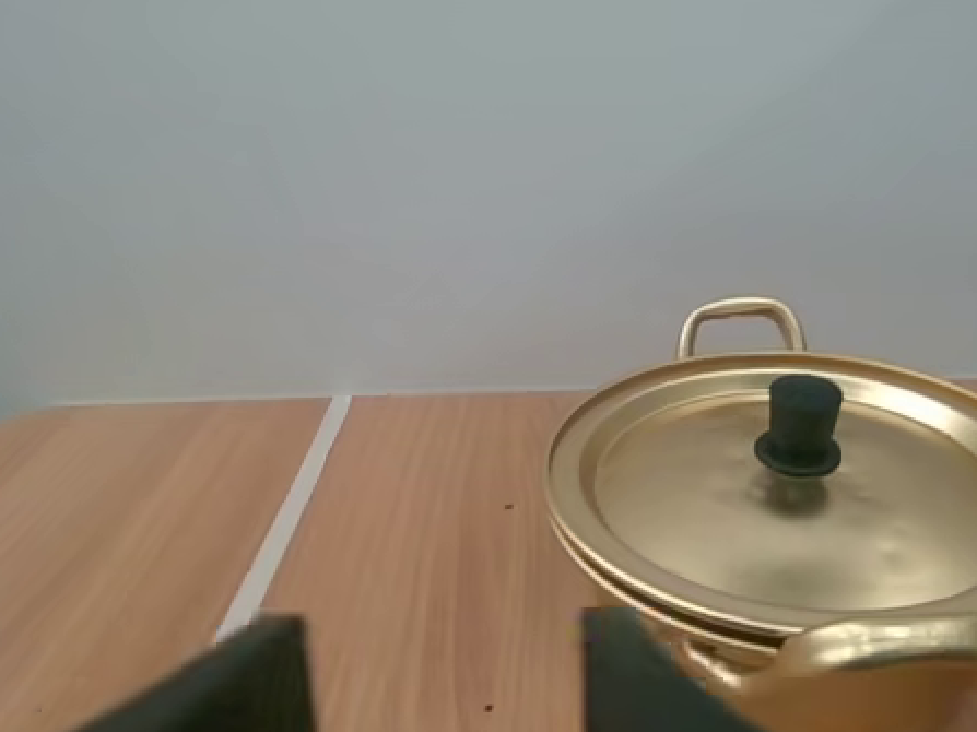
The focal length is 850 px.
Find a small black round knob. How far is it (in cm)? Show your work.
Location: (801, 446)
Opposite edges: (796, 477), (800, 374)
Apparent size = sqrt((800 - 796)^2 + (477 - 374)^2) = 103 px
Real size: about 3.3 cm
Depth = focal length * real size / apparent size = 850 * 3.3 / 103 = 27.2 cm
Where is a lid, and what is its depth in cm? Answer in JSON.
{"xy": [790, 490], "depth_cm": 27.0}
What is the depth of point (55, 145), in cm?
43.9
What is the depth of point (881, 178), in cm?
43.0
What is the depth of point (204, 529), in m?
0.40
